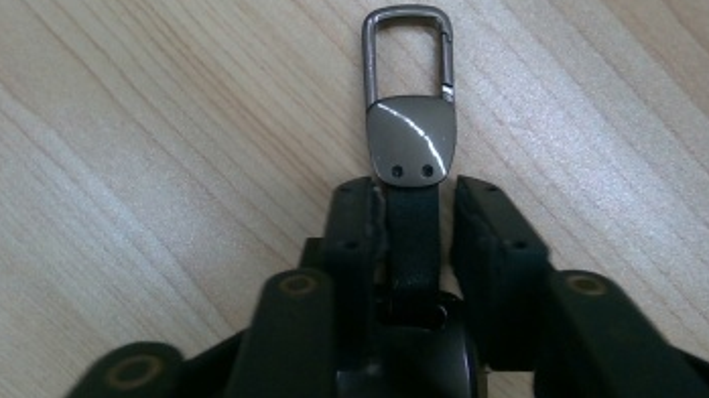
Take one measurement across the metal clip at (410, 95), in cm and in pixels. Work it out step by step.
Actual span ≈ 2.0 cm
Edge pixels: (366, 97), (454, 94)
Span in the image = √((454 - 366)² + (97 - 94)²) = 88 px
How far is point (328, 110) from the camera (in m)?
0.11
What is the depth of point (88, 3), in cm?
10.9
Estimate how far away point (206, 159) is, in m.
0.11
